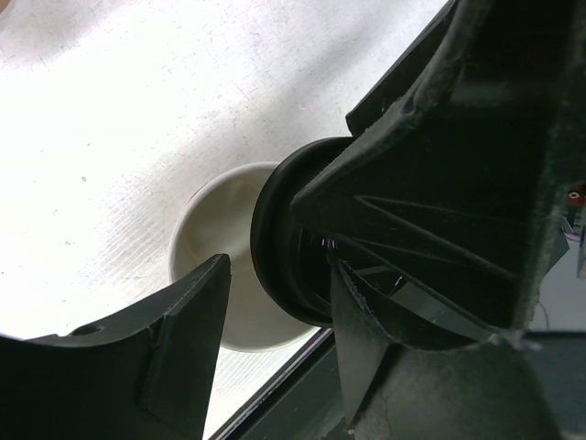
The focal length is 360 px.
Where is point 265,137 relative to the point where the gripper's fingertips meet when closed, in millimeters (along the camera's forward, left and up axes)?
(93, 12, 76)

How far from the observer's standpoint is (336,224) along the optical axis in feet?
0.401

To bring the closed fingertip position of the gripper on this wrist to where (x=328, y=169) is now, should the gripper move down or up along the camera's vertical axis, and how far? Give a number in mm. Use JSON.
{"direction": "up", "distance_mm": 34}

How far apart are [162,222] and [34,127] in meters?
0.085

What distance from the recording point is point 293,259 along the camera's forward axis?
0.475 ft

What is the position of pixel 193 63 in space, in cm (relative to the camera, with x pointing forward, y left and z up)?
(21.7, 5.9, 9.7)

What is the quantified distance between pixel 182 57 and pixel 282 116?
71 millimetres

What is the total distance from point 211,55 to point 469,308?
0.202 metres

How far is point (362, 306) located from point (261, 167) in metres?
0.081

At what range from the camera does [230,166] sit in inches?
9.35

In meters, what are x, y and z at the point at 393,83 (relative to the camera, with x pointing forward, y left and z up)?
(0.139, -0.040, 0.054)

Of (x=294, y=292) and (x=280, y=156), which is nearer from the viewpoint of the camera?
(x=294, y=292)

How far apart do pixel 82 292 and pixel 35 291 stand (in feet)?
0.082

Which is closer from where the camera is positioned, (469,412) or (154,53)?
(469,412)

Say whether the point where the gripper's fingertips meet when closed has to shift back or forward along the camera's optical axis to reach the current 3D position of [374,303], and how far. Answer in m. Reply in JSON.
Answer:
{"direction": "back", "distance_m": 0.055}

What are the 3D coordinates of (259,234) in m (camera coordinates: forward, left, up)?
(0.145, 0.013, -0.004)

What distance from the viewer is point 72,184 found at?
20.7cm

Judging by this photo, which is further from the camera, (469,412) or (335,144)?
(335,144)

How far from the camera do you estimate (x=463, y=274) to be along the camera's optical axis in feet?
0.321

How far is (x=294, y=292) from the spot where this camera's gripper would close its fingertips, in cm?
1.3

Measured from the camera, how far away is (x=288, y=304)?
0.500 feet

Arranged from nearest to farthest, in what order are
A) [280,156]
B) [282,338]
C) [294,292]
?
[294,292]
[282,338]
[280,156]

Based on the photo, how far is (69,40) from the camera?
193mm

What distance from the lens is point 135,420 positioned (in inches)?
2.66

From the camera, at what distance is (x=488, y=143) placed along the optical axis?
0.068 metres

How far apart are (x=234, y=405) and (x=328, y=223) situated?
210mm

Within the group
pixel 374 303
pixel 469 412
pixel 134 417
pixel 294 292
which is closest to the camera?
pixel 469 412
